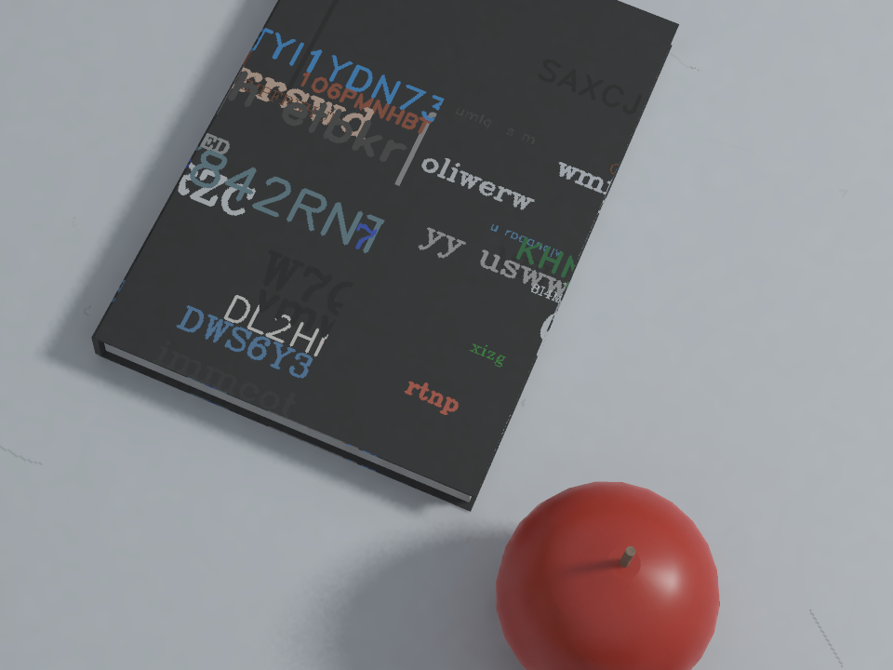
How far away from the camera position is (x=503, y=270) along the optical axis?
0.545m

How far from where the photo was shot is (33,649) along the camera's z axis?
0.501 m

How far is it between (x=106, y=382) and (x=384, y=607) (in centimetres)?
10.5

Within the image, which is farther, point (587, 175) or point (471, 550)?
point (587, 175)

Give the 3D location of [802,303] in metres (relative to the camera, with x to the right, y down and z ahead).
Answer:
(0.110, -0.010, 0.563)

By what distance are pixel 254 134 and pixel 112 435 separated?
10.2 centimetres

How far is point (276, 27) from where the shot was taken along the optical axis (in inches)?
22.59

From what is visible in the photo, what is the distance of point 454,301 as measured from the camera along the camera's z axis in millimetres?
539

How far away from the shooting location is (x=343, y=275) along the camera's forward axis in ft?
1.772

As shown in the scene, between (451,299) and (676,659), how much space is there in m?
0.130

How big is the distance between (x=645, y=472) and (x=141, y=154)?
183 mm

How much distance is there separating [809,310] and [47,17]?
258 mm

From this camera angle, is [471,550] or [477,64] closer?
[471,550]

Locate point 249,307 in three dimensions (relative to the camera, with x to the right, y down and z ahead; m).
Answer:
(-0.057, -0.008, 0.534)

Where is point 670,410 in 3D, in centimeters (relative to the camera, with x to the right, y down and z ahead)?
(6.7, 2.3, 54.5)

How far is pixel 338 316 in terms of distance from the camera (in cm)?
53.5

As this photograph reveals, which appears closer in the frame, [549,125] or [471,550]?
[471,550]

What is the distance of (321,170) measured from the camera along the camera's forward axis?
554mm

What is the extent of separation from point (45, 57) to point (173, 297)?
0.101 m

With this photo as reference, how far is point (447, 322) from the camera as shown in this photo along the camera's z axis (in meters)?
0.536

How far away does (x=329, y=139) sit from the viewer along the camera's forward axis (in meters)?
0.559
